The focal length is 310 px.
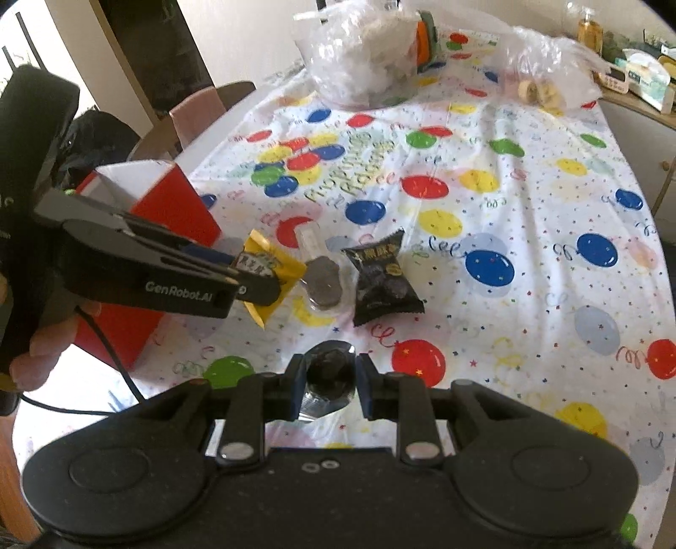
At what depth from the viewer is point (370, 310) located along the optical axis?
0.232 metres

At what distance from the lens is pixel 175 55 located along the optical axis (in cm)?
215.3

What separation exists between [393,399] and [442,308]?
6.21 inches

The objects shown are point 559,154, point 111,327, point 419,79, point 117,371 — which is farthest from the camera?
point 419,79

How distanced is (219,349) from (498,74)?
0.626m

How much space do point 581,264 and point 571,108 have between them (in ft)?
1.088

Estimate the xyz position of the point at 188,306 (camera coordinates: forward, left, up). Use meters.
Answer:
(0.126, 0.062, -0.008)

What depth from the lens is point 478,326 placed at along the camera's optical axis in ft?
0.713

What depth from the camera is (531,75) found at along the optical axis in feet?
1.109

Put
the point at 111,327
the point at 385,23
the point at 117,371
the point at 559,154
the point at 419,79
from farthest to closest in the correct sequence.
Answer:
1. the point at 419,79
2. the point at 385,23
3. the point at 559,154
4. the point at 117,371
5. the point at 111,327

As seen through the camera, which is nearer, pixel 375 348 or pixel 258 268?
pixel 258 268

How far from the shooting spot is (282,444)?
0.659 feet

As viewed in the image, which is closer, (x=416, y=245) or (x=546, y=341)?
(x=546, y=341)

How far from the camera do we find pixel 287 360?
240 millimetres

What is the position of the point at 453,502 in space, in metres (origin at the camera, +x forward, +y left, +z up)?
(0.042, -0.021, -0.037)

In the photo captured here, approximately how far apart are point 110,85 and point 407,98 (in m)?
1.973

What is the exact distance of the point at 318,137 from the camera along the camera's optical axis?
423mm

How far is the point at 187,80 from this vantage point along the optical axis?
2.437 m

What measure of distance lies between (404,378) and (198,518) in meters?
0.073

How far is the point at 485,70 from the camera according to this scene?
461 millimetres

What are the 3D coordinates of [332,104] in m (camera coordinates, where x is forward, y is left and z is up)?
(0.477, -0.001, 0.313)

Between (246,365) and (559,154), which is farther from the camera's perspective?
(559,154)

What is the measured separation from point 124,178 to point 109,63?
1.851 meters
